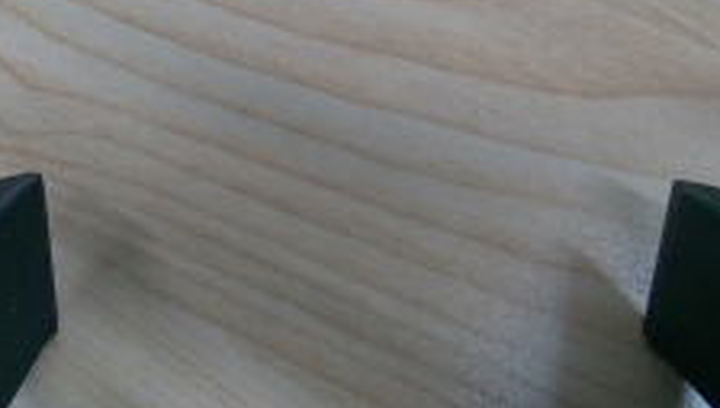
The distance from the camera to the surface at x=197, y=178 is 0.144 m.
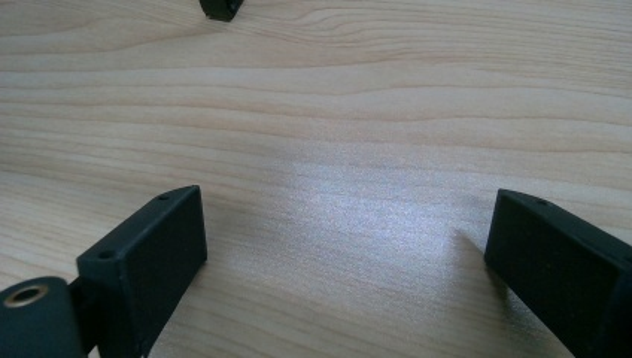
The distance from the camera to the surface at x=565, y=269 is 0.070 m.
